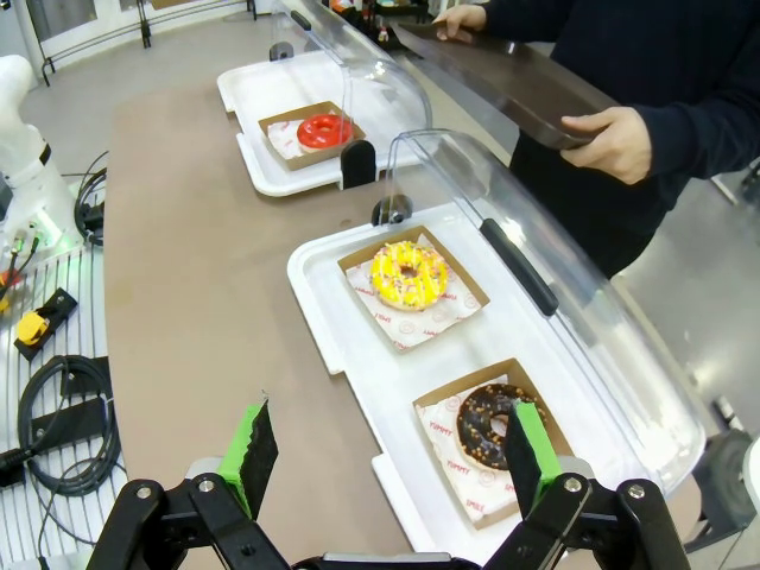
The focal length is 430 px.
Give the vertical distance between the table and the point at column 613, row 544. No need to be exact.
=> 34cm.
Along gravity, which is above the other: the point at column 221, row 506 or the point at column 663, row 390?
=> The point at column 221, row 506.
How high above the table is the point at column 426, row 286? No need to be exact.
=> 3cm.
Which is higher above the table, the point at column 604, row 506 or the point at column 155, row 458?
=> The point at column 604, row 506.
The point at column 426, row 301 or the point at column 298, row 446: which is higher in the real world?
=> The point at column 426, row 301.
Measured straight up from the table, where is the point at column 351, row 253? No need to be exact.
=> 3cm.
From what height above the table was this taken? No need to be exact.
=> 43cm.
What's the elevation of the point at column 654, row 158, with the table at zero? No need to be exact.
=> 23cm.
